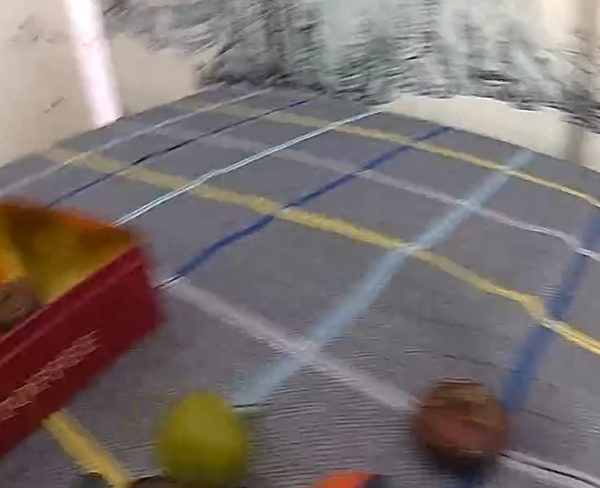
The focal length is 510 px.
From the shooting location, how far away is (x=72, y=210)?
419 mm

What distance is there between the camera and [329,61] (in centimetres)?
78.9

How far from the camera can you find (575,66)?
56.9 centimetres

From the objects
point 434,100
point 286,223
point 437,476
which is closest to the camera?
point 437,476

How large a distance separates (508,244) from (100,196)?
34.7 cm

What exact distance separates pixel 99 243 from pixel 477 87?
582 mm

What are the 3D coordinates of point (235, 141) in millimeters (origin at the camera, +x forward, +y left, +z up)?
(550, 69, 115)

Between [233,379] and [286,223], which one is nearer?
[233,379]

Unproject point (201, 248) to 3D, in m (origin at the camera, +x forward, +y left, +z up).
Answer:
(0.340, 0.067, -0.002)

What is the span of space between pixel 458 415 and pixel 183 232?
24.6 centimetres

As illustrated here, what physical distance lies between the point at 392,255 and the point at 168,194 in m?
0.206

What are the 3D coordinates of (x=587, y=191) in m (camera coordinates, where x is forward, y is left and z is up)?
(0.441, -0.284, 0.066)

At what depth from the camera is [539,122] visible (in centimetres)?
63.2

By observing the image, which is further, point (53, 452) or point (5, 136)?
point (5, 136)

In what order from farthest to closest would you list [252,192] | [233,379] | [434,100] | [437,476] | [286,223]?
[434,100], [252,192], [286,223], [233,379], [437,476]

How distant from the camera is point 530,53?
0.599m

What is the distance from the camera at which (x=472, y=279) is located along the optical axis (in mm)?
297

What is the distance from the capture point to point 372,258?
0.321 meters

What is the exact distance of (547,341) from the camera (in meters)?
0.246

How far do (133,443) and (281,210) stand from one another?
22.8cm

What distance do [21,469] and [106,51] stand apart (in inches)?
44.02

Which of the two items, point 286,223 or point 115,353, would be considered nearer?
point 115,353

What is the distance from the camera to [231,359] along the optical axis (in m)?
0.242
